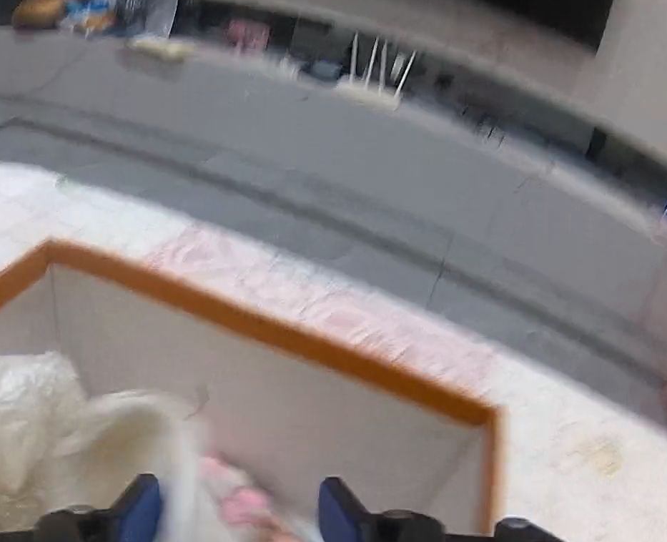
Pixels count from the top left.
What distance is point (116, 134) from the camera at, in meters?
About 1.667 m

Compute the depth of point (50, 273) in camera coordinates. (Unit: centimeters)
About 21.8 cm

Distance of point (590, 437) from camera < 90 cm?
Yes

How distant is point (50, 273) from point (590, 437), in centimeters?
About 38.6 cm

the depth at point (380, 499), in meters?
About 0.227 m

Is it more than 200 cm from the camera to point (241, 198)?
No

